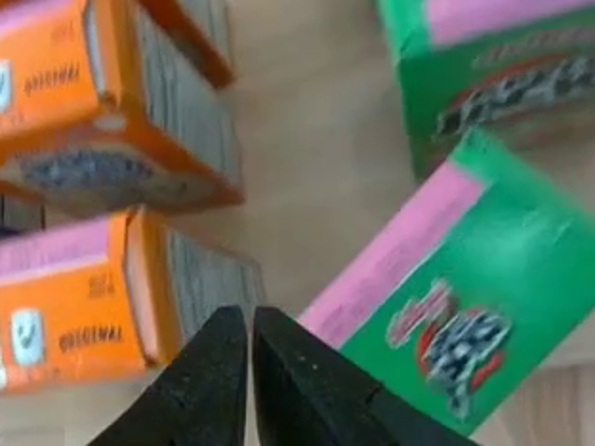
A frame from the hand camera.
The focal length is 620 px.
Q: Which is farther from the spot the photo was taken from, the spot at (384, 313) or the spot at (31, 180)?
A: spot at (31, 180)
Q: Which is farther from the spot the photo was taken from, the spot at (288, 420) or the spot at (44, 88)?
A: spot at (44, 88)
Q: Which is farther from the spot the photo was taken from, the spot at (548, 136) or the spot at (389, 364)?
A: spot at (548, 136)
